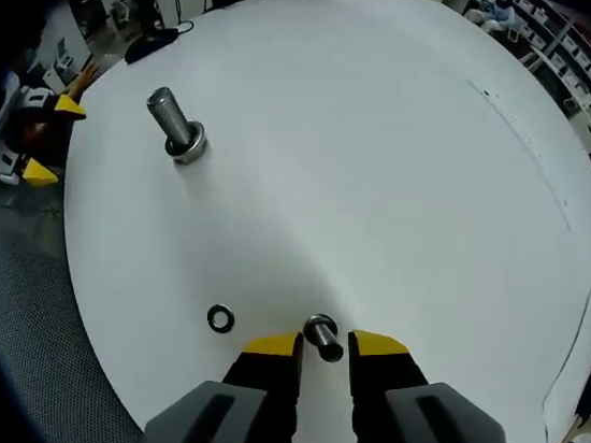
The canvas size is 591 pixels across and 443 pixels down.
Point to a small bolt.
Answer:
(322, 337)

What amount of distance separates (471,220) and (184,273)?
23.4cm

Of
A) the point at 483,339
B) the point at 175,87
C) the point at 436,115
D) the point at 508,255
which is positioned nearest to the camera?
the point at 483,339

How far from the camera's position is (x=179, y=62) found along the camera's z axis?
9.12 inches

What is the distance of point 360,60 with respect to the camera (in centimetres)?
21.6

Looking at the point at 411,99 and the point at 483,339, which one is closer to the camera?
the point at 483,339

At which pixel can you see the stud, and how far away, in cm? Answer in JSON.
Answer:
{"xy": [174, 126], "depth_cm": 13.9}

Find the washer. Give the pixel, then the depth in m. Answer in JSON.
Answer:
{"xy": [219, 319], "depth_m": 0.136}

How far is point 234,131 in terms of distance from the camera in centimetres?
18.2

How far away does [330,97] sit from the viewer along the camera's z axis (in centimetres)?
19.3

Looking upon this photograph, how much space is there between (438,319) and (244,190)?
173 millimetres

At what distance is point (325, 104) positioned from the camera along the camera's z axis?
0.19 m

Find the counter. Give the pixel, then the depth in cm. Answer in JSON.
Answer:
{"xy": [388, 159], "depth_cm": 17.1}

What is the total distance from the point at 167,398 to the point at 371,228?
0.685ft

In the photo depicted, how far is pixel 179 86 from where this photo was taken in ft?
0.69

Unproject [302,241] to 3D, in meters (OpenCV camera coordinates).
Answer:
(0.005, 0.013, 0.152)

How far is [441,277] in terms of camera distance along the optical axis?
0.461 feet

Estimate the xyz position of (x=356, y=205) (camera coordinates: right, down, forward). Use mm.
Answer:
(43, -11, 159)

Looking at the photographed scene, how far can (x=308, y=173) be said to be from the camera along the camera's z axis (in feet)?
0.55

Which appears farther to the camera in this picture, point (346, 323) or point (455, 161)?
point (455, 161)

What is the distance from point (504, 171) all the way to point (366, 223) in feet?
0.64
